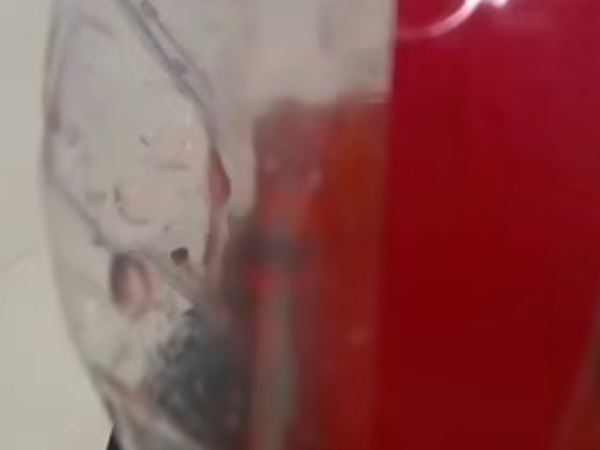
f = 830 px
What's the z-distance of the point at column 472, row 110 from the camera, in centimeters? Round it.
In camera coordinates, the point at column 472, row 110 has a depth of 7 centimeters.
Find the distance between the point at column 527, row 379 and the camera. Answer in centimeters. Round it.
From where the picture was taken, the point at column 527, row 379 is about 5 centimeters away.
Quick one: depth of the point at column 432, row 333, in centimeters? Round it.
The point at column 432, row 333 is at a depth of 6 centimeters.
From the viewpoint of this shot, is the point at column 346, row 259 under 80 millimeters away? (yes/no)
Yes.
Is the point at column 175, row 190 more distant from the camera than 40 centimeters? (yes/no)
No.
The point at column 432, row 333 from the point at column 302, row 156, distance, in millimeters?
The distance of the point at column 432, row 333 from the point at column 302, row 156 is about 26 millimeters.
